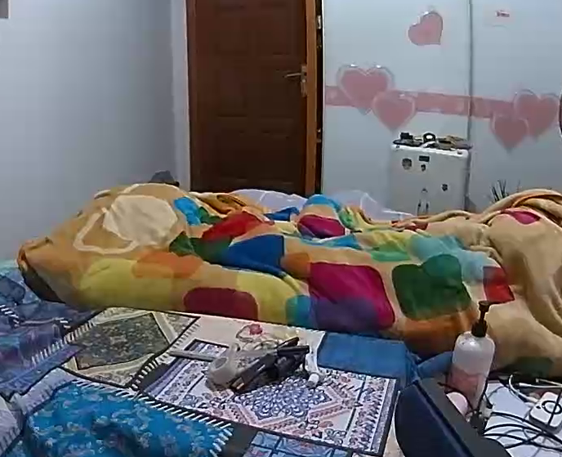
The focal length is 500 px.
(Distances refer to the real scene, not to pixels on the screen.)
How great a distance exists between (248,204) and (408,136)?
106.7 centimetres

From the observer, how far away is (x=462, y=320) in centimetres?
85.6

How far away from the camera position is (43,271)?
100.8cm

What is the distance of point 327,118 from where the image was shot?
8.330ft

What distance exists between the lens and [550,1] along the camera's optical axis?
85.63 inches

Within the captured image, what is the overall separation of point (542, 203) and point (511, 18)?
1602mm

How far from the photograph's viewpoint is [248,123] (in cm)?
322.9

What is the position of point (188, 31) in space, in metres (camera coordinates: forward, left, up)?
(3.151, 0.577, 1.319)

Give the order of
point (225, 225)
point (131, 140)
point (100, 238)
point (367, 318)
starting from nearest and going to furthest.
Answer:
1. point (367, 318)
2. point (100, 238)
3. point (225, 225)
4. point (131, 140)

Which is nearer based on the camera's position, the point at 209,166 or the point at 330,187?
the point at 330,187

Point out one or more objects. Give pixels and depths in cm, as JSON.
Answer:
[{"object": "clutter", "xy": [256, 362], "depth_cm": 69.1}]

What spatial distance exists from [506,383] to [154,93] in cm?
270.7

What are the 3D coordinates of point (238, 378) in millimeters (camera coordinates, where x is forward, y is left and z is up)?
(670, 55, -206)

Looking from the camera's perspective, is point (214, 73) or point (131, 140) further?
point (214, 73)

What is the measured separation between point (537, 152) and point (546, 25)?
66.1cm

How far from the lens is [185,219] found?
1.21 meters

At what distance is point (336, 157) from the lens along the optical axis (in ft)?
8.43

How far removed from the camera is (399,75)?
2420 millimetres
